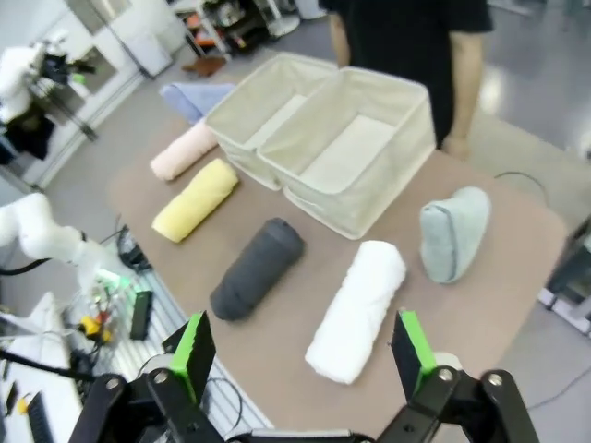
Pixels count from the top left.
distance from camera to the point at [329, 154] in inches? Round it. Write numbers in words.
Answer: twenty-nine inches
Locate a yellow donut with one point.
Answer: can't see any yellow donut
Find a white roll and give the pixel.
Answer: [358, 309]
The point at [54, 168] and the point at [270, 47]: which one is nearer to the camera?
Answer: the point at [270, 47]
